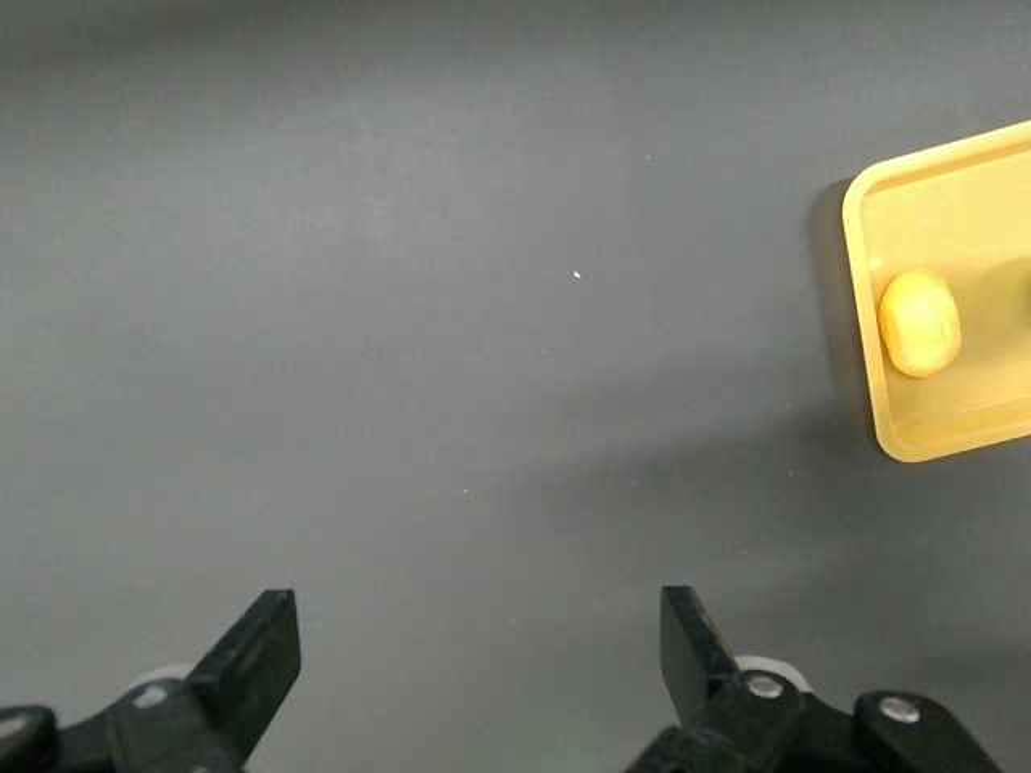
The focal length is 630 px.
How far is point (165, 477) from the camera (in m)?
0.596
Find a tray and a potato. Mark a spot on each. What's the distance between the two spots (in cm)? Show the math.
Tray: pixel (952, 427), depth ≈ 56.6 cm
Potato: pixel (922, 322), depth ≈ 51.5 cm
Gap across the image ≈ 10.9 cm
Depth gap = 56.6 − 51.5 = 5.1 cm
Distance = √(gap across the image² + depth gap²) = √(10.9² + 5.1²) = 12.0 cm
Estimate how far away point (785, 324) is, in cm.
56.0
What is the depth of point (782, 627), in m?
0.625
